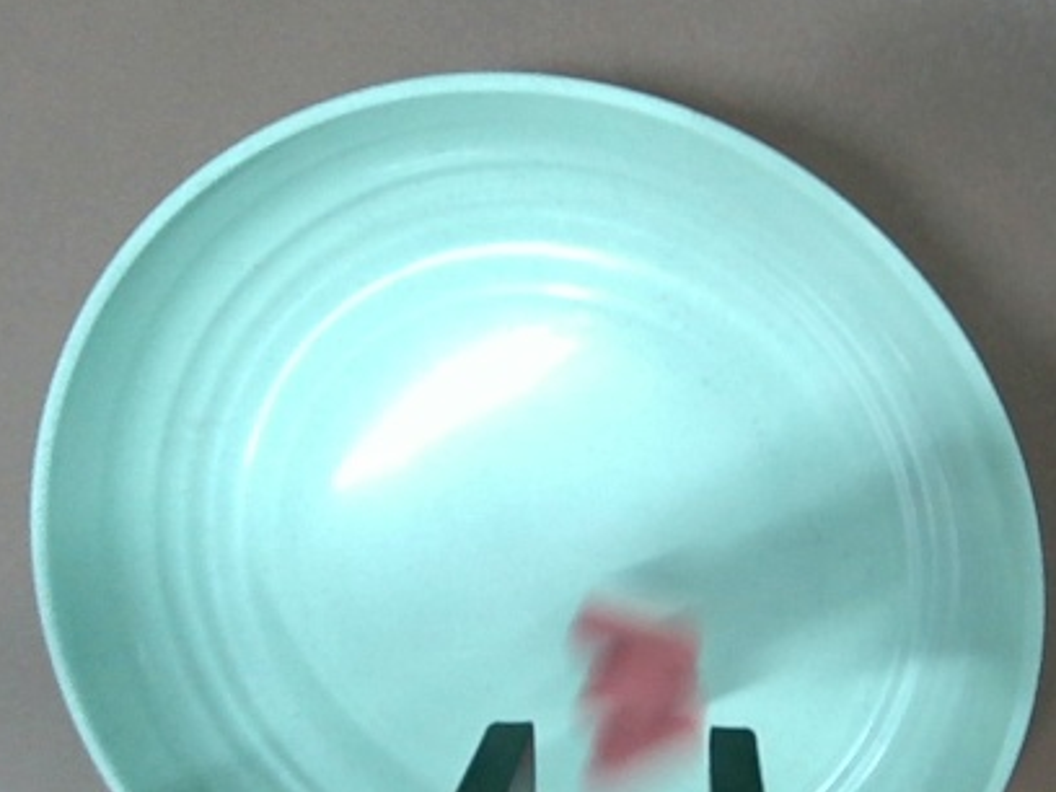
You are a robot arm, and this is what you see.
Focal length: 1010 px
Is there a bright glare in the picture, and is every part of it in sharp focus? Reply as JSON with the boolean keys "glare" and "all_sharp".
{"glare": true, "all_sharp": false}
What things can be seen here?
A mint-green plate, a blurry red object, two dark gripper tips and a grey-brown surface.
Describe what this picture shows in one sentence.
A blurry red object is between two dark gripper fingertips over a round mint-green plate on a grey-brown surface.
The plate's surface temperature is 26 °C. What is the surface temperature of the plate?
26 °C
